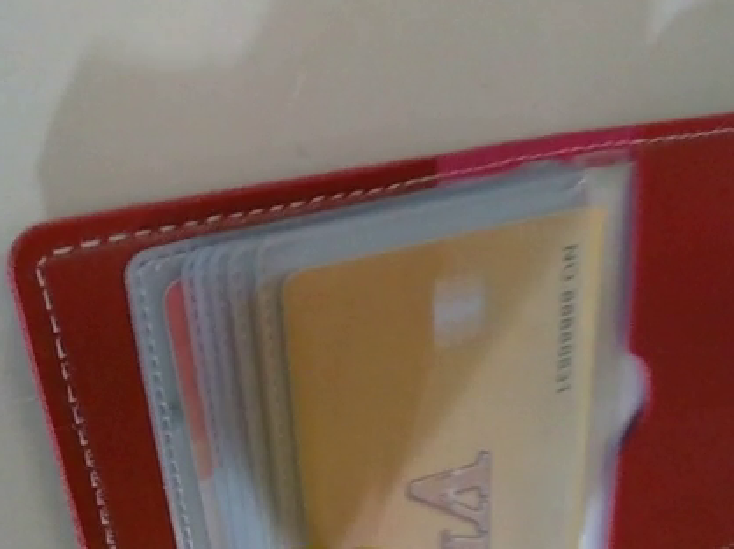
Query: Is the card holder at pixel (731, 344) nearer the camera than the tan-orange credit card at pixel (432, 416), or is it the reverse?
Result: The tan-orange credit card.
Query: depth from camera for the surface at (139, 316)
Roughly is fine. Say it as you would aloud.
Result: Eight centimetres.
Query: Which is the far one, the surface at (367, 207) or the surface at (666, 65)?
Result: The surface at (666, 65).
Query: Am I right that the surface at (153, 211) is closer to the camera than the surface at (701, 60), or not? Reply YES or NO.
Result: YES.
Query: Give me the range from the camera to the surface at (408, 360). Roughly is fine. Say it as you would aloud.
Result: Nine centimetres.
